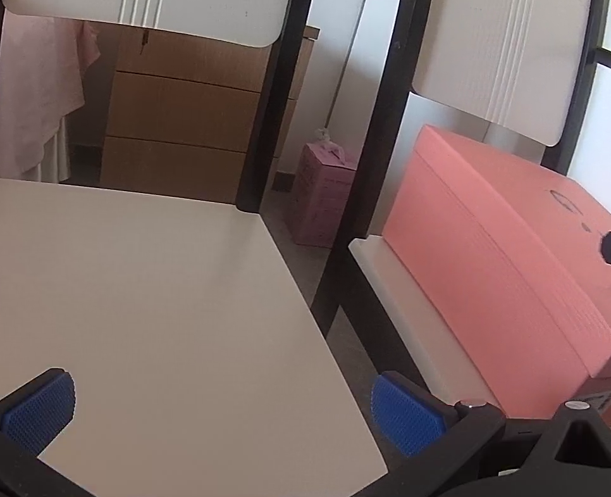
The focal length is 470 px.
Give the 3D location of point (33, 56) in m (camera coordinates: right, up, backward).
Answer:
(-0.390, 0.293, -0.577)

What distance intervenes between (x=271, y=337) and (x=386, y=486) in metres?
0.290

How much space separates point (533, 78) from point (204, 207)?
47.0 centimetres

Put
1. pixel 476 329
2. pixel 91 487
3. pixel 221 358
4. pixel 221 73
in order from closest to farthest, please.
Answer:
pixel 91 487 → pixel 221 358 → pixel 476 329 → pixel 221 73

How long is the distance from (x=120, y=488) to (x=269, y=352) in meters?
0.156

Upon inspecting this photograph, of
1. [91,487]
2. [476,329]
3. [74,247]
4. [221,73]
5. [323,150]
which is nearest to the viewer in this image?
[91,487]

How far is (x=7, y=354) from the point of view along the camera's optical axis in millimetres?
246

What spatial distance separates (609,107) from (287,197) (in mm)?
1102

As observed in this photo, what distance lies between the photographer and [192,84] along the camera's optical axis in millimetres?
893

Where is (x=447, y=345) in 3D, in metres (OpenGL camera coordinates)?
(0.135, -0.089, -0.426)

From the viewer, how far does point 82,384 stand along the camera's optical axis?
25.1 cm

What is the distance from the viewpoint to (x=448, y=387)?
374 mm

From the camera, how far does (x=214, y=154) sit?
0.995 metres

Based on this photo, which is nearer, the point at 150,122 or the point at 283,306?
the point at 283,306

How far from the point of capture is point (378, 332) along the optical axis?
0.478 m

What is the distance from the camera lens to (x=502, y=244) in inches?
15.72

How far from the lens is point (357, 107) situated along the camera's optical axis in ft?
4.387

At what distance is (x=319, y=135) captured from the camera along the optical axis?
4.883ft

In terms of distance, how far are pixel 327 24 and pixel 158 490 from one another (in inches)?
54.27

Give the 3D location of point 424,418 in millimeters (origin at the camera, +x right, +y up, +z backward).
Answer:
(31, -42, -111)

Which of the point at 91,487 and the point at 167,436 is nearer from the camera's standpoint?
the point at 91,487

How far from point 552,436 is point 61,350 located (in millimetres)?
278

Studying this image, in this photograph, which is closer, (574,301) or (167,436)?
(167,436)
